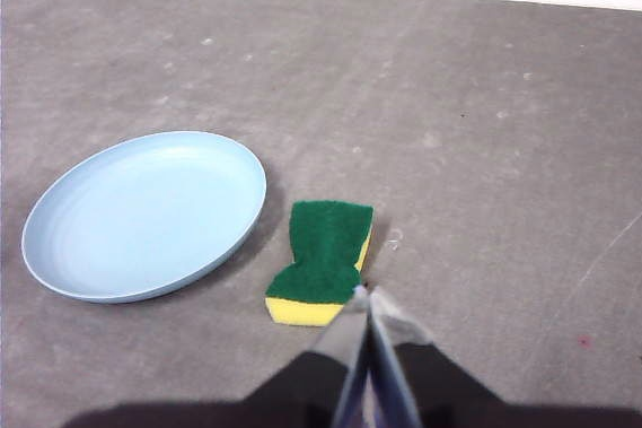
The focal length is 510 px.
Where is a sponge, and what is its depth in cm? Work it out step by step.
Pixel: (330, 230)
Edges: (305, 325), (331, 201)
Span in pixels = √((331 - 305)² + (325 - 201)²) = 127 px
True span ≈ 10.1 cm
Depth = focal length × true span / span in pixels = 510 × 10.1 / 127 = 40.6 cm
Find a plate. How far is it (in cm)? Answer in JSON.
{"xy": [151, 212], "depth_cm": 45.4}
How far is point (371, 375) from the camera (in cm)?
11.7
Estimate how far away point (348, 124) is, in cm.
54.4
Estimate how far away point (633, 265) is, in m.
0.39
